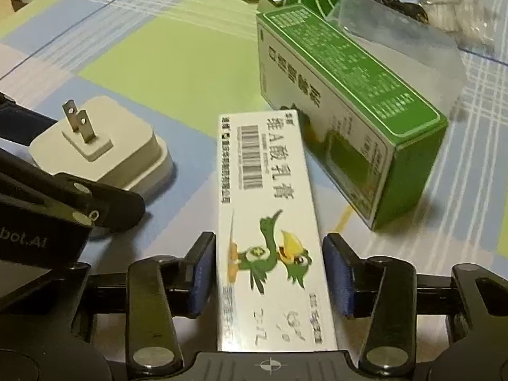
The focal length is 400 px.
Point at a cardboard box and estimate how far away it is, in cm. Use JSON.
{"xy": [275, 298], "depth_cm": 12.9}
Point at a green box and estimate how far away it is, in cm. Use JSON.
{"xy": [372, 132], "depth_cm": 14.9}
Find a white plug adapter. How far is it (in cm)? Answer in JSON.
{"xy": [100, 142], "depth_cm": 17.5}
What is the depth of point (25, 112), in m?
0.179
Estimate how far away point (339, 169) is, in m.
0.183
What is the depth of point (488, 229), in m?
0.172
